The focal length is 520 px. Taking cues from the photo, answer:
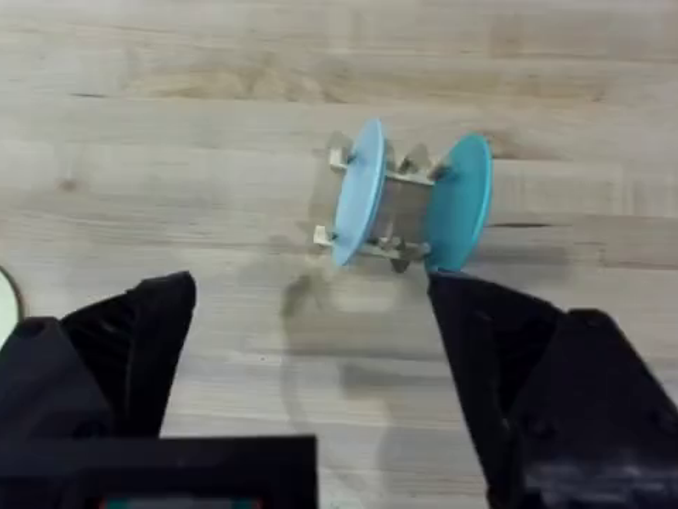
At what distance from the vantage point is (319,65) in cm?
46.7

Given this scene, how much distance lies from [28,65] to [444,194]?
0.397 metres

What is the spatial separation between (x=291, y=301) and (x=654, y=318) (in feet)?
1.025

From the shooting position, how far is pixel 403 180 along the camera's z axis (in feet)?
1.483

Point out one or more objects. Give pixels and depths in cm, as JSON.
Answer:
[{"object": "dish rack", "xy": [394, 212], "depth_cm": 46.0}]

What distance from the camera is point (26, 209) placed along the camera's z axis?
17.90 inches

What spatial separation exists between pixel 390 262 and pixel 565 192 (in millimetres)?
165

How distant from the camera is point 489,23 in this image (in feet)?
1.551

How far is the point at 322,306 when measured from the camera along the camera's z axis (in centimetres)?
45.6

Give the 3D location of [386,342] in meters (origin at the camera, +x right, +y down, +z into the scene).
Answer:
(0.041, 0.077, 0.455)

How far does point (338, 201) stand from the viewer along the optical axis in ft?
1.512

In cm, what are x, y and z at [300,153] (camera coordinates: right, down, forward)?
(-3.5, -9.1, 46.2)

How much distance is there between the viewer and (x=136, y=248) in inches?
17.92

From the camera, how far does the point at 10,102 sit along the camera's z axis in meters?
0.460

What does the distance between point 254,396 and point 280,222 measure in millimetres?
155
